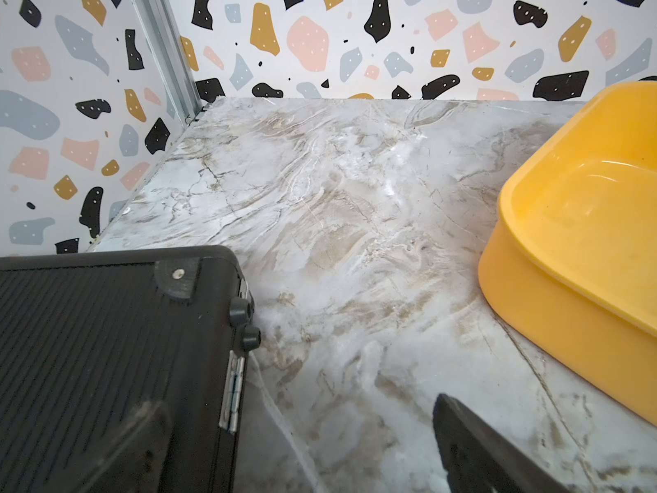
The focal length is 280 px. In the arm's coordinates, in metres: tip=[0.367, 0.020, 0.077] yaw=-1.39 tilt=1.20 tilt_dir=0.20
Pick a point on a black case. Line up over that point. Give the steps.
Black case: at (49, 341)
Going straight down, the gripper lands at: (309, 450)
Offset right in the picture ~ -0.115 m
Offset up in the picture ~ 0.032 m
Picture right, in the arm's axes = (cos(yaw), sin(yaw)) = (cos(-1.39), sin(-1.39)) = (0.180, -0.984)
Picture up, in the arm's axes = (-sin(yaw), cos(yaw)) = (0.984, 0.180)
Move = offset right * picture right + offset up * picture up = -0.115 * (0.180, -0.984) + 0.032 * (0.984, 0.180) = (0.011, 0.119) m
Target = tip + move = (0.367, 0.020) + (0.011, 0.119) = (0.378, 0.139) m
Length of the move = sqrt(0.011**2 + 0.119**2) = 0.120 m
Lined up before moving (within 0.02 m)? 0.120 >= 0.02, so no
